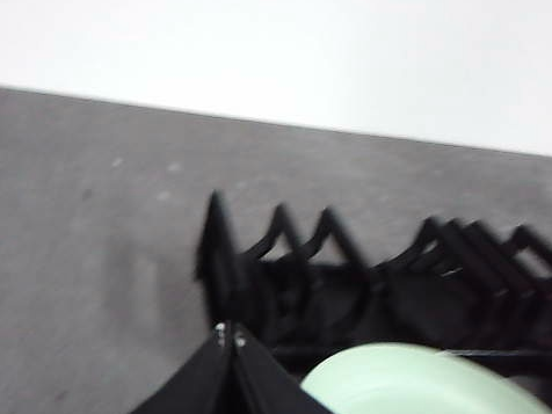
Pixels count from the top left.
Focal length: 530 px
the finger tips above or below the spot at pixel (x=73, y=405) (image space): above
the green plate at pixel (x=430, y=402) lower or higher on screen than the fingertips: lower
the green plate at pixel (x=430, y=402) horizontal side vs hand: right
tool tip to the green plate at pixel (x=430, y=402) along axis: 188 millimeters
